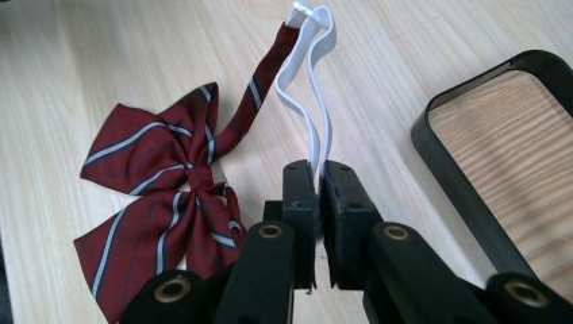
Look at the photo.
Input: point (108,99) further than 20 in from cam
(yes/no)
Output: no
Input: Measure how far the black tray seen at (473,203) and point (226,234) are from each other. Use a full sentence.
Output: The distance of the black tray seen at (473,203) from point (226,234) is about 148 mm.
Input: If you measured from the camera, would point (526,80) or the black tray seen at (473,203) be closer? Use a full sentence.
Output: Comparing how far point (526,80) and the black tray seen at (473,203) are from the camera, the nearer is the black tray seen at (473,203).
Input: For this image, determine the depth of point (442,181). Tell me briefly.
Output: The distance between the lens and point (442,181) is 191 mm.
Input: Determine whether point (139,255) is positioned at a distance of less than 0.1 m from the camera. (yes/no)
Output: no
